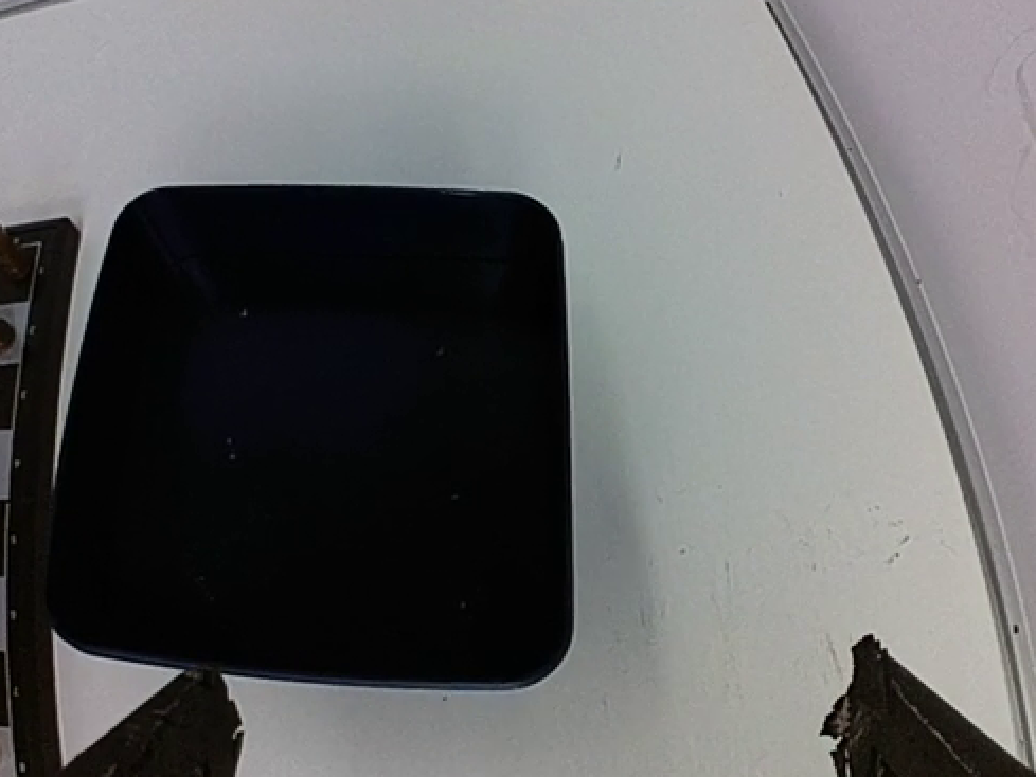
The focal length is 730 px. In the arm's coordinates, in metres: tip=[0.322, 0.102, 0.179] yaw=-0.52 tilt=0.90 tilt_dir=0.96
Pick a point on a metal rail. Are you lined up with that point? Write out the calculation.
Metal rail: at (892, 261)
Where the gripper would land if it went straight down: (494, 686)
Error right in the image ≈ 0.219 m
Error up in the image ≈ 0.198 m
Image right, in the arm's axes = (cos(yaw), sin(yaw)) = (cos(-0.52), sin(-0.52)) = (0.868, -0.497)
Image up, in the arm's axes = (-sin(yaw), cos(yaw)) = (0.497, 0.868)
Move = error right · image right + error up · image up = 0.219 · (0.868, -0.497) + 0.198 · (0.497, 0.868) = (0.288, 0.063) m
Goal = tip + move = (0.322, 0.102) + (0.288, 0.063) = (0.610, 0.165) m
Length of the move = √(0.288² + 0.063²) = 0.295 m
Lined up (within 0.02 m)? 0.295 ≥ 0.02, so no
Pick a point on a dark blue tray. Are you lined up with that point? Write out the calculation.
Dark blue tray: at (310, 432)
Where the gripper would land if it went straight down: (494, 686)
Error right in the image ≈ -0.074 m
Error up in the image ≈ 0.099 m
Image right, in the arm's axes = (cos(yaw), sin(yaw)) = (cos(-0.52), sin(-0.52)) = (0.868, -0.497)
Image up, in the arm's axes = (-sin(yaw), cos(yaw)) = (0.497, 0.868)
Move = error right · image right + error up · image up = -0.074 · (0.868, -0.497) + 0.099 · (0.497, 0.868) = (-0.015, 0.123) m
Goal = tip + move = (0.322, 0.102) + (-0.015, 0.123) = (0.307, 0.225) m
Length of the move = √((-0.015)² + 0.123²) = 0.124 m
Lined up (within 0.02 m)? 0.124 ≥ 0.02, so no
